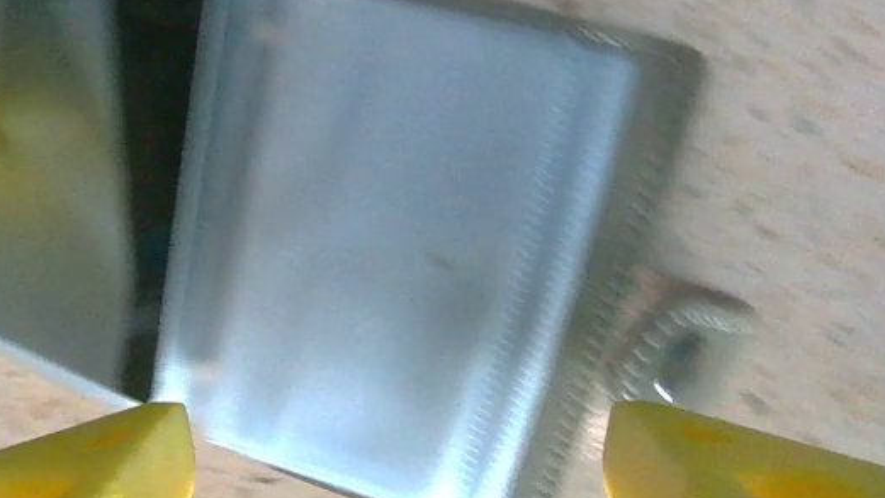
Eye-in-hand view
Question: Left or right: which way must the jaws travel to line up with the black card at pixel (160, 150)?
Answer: left

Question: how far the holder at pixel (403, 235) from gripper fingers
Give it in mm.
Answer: 45

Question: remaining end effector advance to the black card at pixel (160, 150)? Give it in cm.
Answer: 6.0

